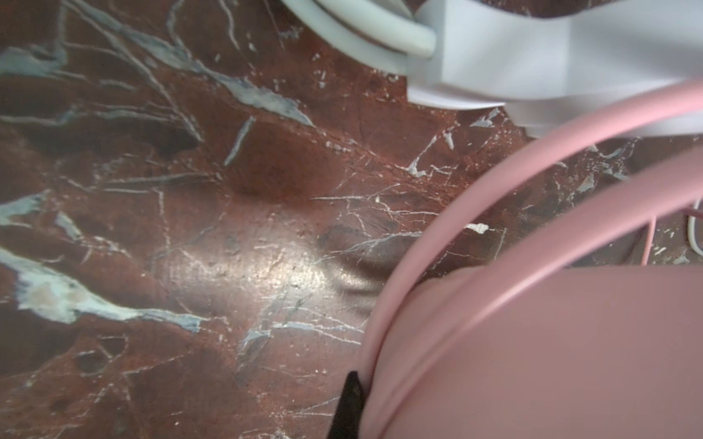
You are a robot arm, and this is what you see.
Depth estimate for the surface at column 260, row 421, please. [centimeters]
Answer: It's 17.5 cm away.
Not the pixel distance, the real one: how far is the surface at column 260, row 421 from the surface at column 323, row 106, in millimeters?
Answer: Somewhere around 175 mm.
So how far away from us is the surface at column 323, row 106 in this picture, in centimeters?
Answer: It's roughly 12.1 cm from the lens.
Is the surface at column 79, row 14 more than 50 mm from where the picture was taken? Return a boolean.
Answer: True
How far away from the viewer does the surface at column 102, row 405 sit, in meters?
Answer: That's 0.145 m.
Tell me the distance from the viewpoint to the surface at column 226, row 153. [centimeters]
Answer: That's 11.9 cm.
